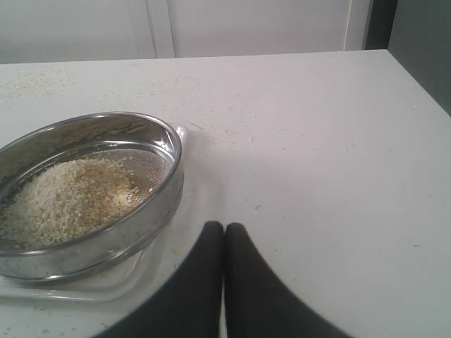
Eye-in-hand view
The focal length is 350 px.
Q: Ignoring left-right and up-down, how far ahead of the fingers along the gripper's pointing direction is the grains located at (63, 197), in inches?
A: ~9.0 in
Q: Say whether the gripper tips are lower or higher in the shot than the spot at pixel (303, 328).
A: higher
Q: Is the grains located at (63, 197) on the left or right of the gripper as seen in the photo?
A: left
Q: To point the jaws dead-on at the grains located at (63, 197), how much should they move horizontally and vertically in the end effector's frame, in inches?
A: left by 6.5 in; down by 3.9 in
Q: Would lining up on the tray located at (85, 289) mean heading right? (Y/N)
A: N
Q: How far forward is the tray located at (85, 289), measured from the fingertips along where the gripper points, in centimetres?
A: ~14.1 cm
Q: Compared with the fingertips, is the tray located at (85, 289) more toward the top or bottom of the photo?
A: bottom
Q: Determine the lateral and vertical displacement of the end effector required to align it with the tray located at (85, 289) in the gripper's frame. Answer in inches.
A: left by 4.6 in; down by 5.6 in
